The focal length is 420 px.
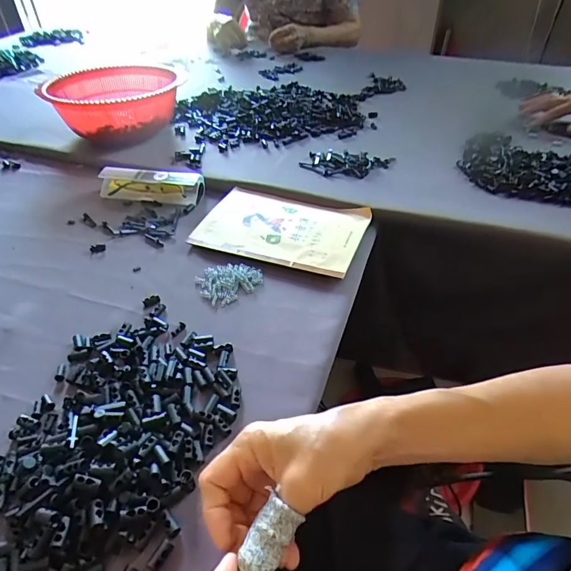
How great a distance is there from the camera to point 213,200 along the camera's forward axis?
2.103 ft

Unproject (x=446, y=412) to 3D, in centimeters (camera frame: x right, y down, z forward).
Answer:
(11.0, 8.7, 28.7)

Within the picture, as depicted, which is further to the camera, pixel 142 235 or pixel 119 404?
pixel 142 235

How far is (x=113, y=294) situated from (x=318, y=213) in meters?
0.283

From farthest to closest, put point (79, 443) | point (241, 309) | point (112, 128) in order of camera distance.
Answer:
point (112, 128) > point (241, 309) > point (79, 443)

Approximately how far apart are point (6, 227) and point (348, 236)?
48.2 cm

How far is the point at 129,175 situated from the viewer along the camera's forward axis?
0.639 m

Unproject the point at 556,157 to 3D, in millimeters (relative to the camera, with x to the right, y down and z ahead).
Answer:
(433, -204, 670)

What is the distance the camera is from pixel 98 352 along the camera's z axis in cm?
40.8

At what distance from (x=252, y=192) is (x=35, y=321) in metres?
0.330

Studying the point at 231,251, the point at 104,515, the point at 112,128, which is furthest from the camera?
the point at 112,128

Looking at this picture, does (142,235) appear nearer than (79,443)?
No

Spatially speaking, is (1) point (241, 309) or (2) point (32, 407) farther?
(1) point (241, 309)

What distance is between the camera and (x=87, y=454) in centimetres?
30.6

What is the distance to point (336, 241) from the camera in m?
0.521

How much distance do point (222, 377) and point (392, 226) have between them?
0.345 m

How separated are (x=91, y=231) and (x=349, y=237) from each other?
13.98 inches

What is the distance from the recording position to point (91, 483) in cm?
28.7

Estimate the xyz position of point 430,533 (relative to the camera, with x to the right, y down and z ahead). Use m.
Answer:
(0.135, 0.231, 0.391)

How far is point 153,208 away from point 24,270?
0.625ft

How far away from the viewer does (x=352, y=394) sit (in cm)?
79.0

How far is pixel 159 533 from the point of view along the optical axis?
0.288 m

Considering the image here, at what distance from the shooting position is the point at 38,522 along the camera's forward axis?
275 mm
